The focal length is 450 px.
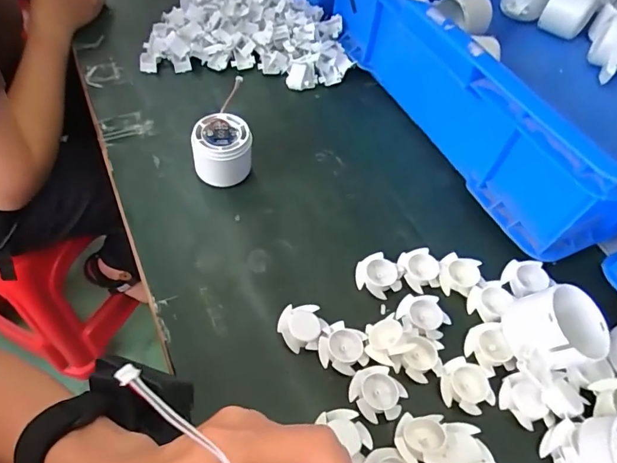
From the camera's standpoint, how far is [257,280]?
399 millimetres

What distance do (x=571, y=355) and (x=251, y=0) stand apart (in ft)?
1.737

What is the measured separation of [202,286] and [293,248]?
0.095 meters

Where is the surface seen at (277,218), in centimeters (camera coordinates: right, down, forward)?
(-3.3, -1.3, 44.2)

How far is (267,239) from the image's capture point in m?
0.424

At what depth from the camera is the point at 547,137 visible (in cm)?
38.1

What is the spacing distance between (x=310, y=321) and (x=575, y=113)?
0.487m

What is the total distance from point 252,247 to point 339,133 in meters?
0.191

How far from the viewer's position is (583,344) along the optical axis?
37.7cm

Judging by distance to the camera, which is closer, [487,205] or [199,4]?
[487,205]

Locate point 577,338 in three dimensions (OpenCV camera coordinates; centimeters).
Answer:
(20.8, 8.5, 38.0)

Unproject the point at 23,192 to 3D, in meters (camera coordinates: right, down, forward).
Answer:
(-0.321, -0.044, 0.469)

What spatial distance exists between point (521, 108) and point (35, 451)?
0.423m

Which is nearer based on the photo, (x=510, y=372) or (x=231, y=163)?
(x=510, y=372)

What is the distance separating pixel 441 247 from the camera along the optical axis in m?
0.435

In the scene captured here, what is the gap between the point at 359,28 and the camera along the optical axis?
575mm

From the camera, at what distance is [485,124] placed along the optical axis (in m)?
0.441

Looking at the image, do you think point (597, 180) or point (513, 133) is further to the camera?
point (513, 133)

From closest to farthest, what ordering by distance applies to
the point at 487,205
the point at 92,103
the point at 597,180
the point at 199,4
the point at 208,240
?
the point at 597,180 < the point at 208,240 < the point at 487,205 < the point at 92,103 < the point at 199,4

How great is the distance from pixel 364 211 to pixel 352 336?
0.487ft

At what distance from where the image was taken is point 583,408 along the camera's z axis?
1.164ft

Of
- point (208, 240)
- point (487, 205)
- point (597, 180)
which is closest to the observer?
point (597, 180)

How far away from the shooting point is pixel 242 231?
427 mm
